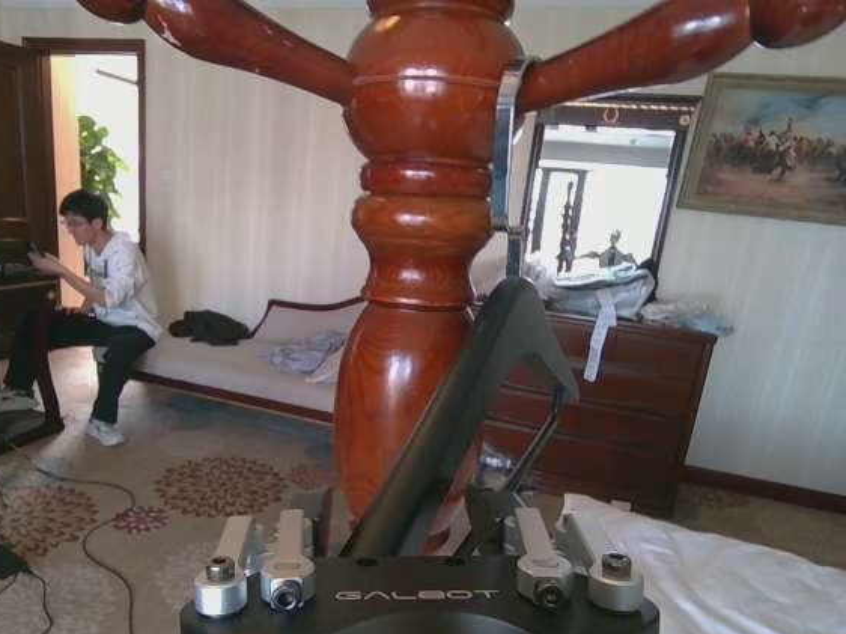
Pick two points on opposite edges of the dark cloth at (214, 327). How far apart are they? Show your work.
Physical size ~ 48.8 cm
Edges: (175, 320), (249, 334)
Apparent size = sqrt((249 - 175)**2 + (334 - 320)**2) = 75 px
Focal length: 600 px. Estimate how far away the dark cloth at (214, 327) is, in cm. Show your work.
Depth = focal length * physical size / apparent size = 600 * 48.8 / 75 = 390.4 cm
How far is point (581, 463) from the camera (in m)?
2.89
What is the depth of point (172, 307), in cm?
399.4
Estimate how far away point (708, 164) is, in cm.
283.9
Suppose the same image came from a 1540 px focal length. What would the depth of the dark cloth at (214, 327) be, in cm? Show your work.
Depth = focal length * physical size / apparent size = 1540 * 48.8 / 75 = 1002.0 cm
